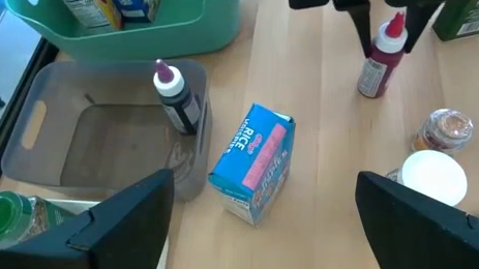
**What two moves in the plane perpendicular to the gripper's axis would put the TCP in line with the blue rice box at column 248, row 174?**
Right by 1 mm, down by 61 mm.

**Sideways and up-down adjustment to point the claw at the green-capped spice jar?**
Left by 187 mm, down by 104 mm.

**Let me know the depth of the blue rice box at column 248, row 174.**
244 mm.

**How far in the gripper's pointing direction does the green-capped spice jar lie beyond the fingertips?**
128 mm.

